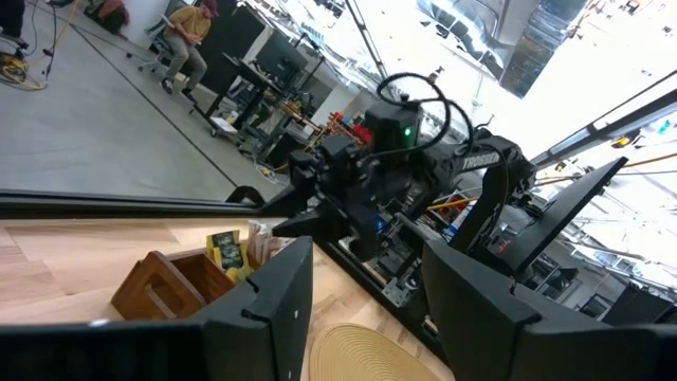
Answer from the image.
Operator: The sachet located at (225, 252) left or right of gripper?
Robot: Left.
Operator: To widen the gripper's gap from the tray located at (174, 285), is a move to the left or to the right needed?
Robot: Right.
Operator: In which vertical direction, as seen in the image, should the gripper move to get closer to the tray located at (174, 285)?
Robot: Down.
